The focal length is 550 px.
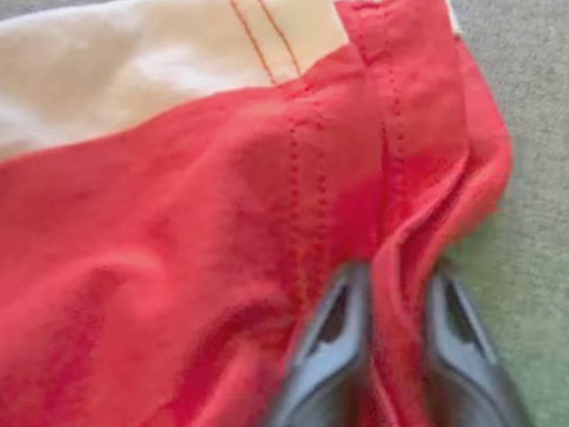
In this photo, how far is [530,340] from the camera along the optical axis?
0.09 metres

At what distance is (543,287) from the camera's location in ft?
0.30

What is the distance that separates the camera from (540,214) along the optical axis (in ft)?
0.31

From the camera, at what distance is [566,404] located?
84mm

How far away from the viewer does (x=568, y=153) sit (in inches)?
3.97

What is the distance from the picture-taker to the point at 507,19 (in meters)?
0.12
